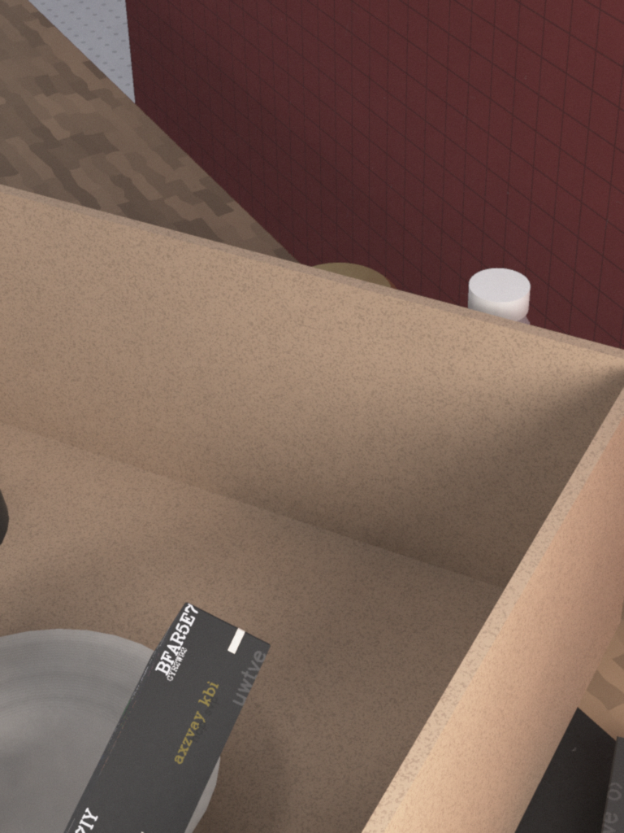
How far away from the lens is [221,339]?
860 millimetres

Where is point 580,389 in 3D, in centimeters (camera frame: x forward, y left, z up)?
(76.9, -12.6, 1.3)

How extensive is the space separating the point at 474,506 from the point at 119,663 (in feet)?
0.647

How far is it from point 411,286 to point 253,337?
553 millimetres

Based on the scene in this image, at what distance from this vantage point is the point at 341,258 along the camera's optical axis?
148.9cm

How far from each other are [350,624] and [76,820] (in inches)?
10.27

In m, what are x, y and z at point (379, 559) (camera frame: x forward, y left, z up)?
(0.888, -0.036, -0.077)

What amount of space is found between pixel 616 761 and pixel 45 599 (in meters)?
0.313

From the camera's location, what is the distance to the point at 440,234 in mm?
1311

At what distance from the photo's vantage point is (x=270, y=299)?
2.715 feet

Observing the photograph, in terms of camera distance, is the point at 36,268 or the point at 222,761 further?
the point at 36,268

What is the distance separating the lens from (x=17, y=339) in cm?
93.7

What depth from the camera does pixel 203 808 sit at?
0.733 m

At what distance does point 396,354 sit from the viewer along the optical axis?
0.809 m

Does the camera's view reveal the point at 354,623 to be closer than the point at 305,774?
No

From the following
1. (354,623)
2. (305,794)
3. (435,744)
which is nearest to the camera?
(435,744)

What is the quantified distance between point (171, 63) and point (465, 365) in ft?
3.262

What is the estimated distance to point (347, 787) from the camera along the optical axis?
0.768m

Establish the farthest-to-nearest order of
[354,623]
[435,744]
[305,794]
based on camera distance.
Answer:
[354,623] → [305,794] → [435,744]

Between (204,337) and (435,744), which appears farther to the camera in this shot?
(204,337)

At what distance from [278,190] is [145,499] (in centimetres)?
69.0

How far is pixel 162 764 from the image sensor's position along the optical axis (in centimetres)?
62.7

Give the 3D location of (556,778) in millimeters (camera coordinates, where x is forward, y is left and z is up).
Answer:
(772, -115, -171)
